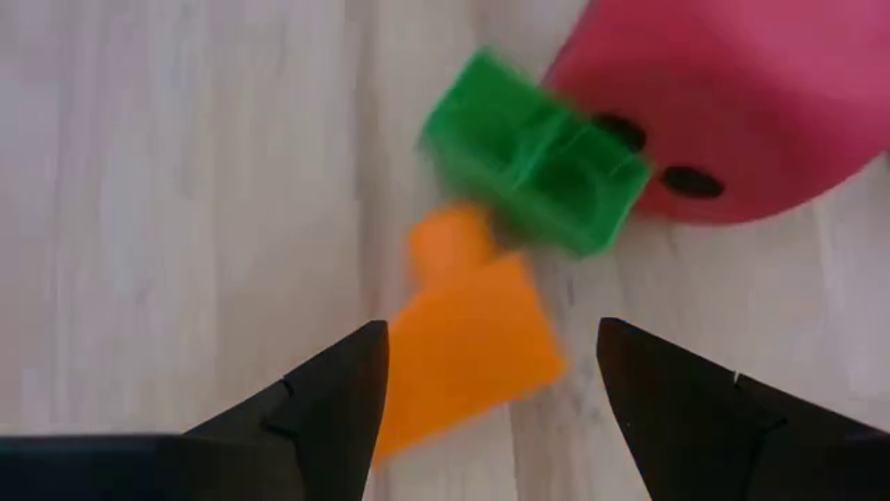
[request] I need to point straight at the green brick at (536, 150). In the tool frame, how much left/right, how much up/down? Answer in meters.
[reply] Right by 0.013 meters, then up by 0.040 meters.
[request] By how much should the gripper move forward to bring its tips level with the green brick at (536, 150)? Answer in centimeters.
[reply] About 2.7 centimeters.
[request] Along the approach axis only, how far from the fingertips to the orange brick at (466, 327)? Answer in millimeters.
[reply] About 6 millimeters.
